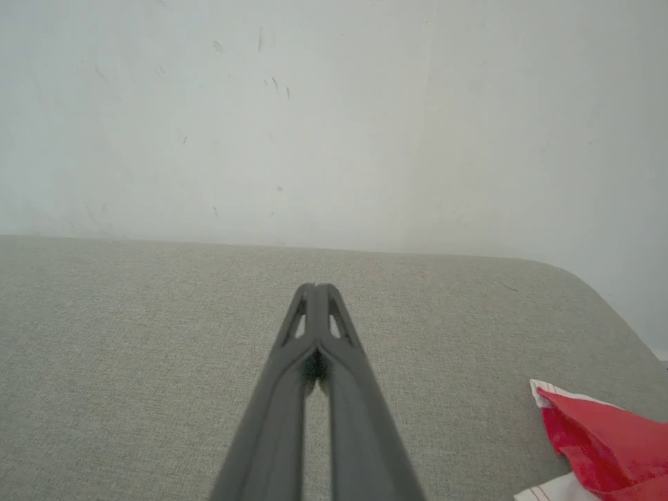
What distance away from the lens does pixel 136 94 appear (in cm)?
54.5

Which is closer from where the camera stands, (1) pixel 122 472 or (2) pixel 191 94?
(1) pixel 122 472

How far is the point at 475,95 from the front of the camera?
0.499 metres

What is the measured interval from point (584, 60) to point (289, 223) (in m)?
0.481

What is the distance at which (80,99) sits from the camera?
557mm

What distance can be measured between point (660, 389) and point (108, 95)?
79.5cm

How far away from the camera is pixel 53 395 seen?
0.830ft

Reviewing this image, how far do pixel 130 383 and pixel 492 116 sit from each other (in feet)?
1.809

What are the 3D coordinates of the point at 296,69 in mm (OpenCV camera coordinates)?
(-55, -258, 507)

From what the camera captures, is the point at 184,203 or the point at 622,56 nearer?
the point at 622,56

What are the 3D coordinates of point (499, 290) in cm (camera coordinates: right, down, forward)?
(20.8, 5.0, 43.3)

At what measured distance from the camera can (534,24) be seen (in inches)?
17.95

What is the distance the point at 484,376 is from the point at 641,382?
0.476 feet

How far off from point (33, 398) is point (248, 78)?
0.472m

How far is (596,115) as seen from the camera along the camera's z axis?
49.5 centimetres

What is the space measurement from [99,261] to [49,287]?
0.232 ft

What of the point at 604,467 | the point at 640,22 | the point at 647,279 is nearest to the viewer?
the point at 604,467

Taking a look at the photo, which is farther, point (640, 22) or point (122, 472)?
point (640, 22)

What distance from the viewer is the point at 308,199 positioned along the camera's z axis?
0.598 meters

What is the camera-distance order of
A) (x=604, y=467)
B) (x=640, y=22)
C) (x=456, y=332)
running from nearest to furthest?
(x=604, y=467)
(x=456, y=332)
(x=640, y=22)

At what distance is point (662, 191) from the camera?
0.531 meters

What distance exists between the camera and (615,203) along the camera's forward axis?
545 millimetres

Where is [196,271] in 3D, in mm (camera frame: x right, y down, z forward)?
(-177, 26, 433)
